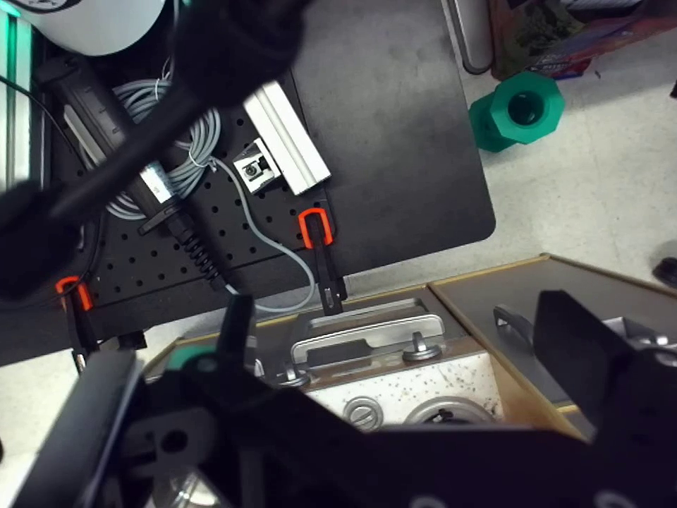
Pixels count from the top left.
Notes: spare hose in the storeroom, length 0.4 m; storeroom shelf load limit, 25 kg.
Camera distance of the spot at column 265, row 197, in centimeters? A rough figure will do. Tell me briefly.
The spot at column 265, row 197 sits about 53 cm away.
What is the depth value of the black table located at column 395, row 176, in centimeters? A rough figure will do. Tell me briefly.
Looks like 53 cm.
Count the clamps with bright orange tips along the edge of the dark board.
two clamps
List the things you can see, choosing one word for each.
cable, clamps, case, floor, board, gripper
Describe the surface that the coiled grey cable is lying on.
a black perforated board
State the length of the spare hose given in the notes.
0.4 m
